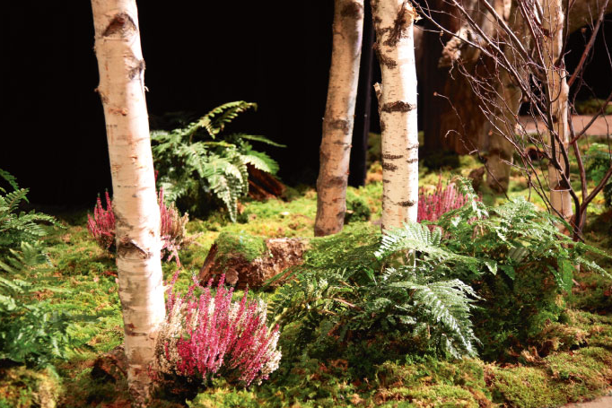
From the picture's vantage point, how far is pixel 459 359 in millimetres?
3134

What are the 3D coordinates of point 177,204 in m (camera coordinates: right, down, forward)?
(-1.63, 0.00, 6.21)

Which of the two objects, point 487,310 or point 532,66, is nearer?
point 487,310

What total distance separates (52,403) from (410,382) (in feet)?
6.65

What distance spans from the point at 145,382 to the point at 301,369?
3.08 ft

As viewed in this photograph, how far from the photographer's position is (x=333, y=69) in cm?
527

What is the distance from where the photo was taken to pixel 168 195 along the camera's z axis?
5905mm

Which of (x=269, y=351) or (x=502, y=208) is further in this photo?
(x=502, y=208)

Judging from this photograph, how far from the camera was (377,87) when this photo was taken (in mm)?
3585

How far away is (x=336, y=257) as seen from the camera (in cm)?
379

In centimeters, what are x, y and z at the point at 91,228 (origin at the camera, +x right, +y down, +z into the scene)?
(-217, 24, 497)

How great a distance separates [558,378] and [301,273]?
1.86 m

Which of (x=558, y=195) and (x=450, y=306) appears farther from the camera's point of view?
(x=558, y=195)

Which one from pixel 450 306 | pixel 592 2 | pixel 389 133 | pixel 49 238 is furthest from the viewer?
pixel 592 2

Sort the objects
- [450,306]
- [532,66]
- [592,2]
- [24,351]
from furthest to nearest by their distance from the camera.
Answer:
1. [592,2]
2. [532,66]
3. [450,306]
4. [24,351]

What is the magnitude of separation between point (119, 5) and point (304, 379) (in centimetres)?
234

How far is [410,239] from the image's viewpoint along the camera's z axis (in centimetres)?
329

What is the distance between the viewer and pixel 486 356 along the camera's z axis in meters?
3.43

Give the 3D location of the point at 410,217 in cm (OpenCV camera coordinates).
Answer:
(79, 10, 366)

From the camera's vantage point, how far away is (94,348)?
3.13 meters

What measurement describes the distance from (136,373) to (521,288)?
2794mm

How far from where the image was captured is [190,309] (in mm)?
3020

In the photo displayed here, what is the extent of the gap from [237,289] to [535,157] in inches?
251
